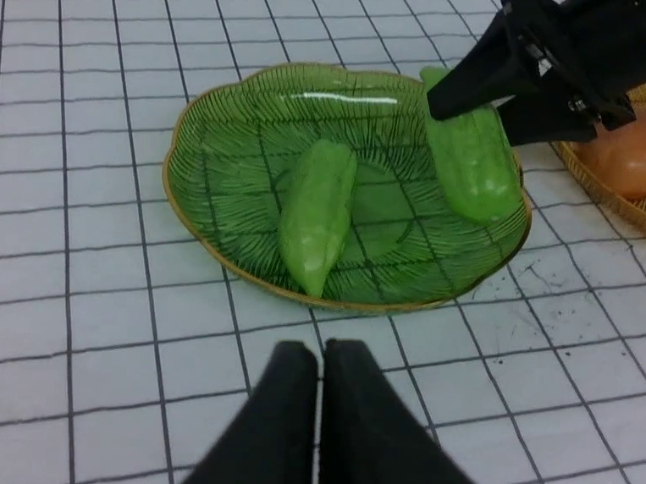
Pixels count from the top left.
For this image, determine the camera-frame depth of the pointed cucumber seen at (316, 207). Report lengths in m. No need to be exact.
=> Its depth is about 0.47 m.
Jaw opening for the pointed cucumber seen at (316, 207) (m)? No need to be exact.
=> 0.04 m wide.
